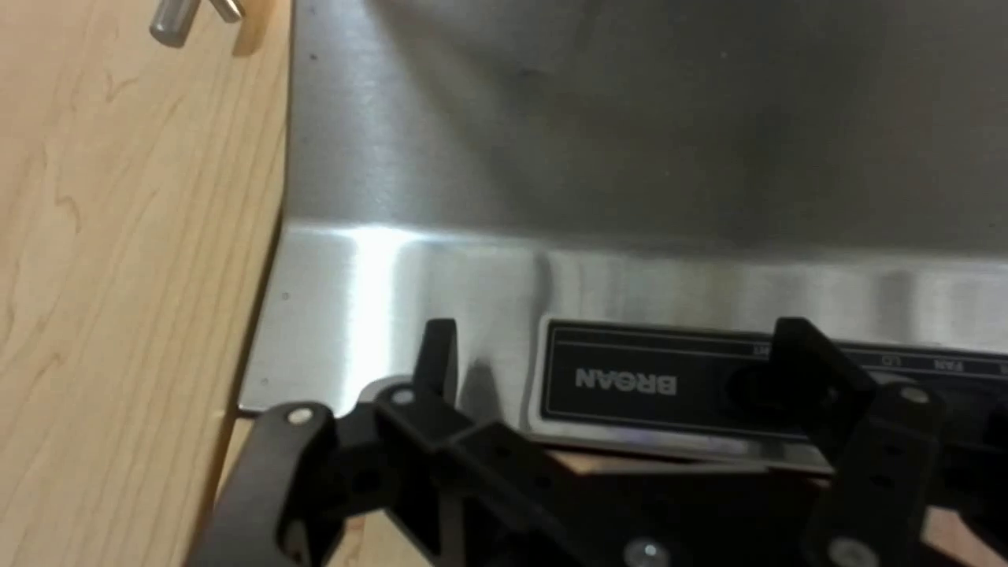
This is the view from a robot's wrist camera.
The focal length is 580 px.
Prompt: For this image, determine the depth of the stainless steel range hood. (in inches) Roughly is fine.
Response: approximately 7 inches

